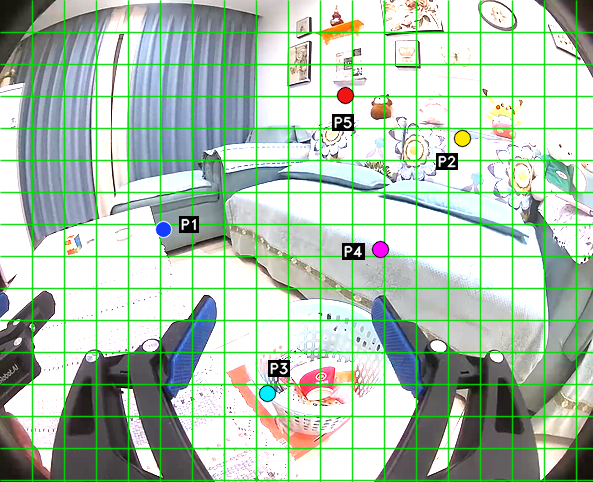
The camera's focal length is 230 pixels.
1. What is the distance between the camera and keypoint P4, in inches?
24.5 inches.
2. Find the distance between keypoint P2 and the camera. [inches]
32.0 inches.
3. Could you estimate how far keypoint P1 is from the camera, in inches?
49.4 inches.
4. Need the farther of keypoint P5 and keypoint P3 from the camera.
Keypoint P5.
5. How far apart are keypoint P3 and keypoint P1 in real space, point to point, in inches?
50.6 inches.
